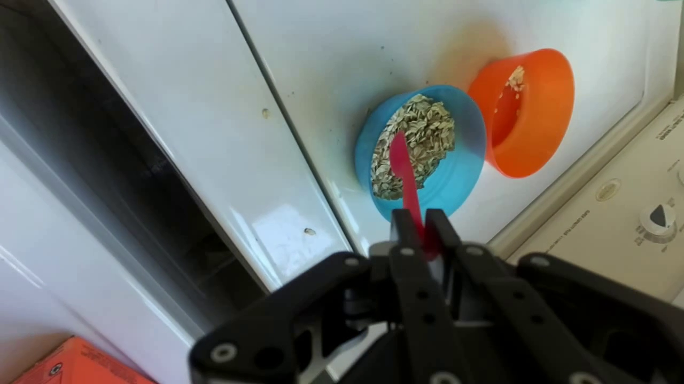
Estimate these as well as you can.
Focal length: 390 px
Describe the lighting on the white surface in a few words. Bright, with glossy reflections and soft shadows.
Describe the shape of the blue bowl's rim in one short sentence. The blue bowl's rim is round.
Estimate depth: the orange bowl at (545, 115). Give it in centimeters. 40.2
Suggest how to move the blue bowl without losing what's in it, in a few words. Keep it upright and move slowly.
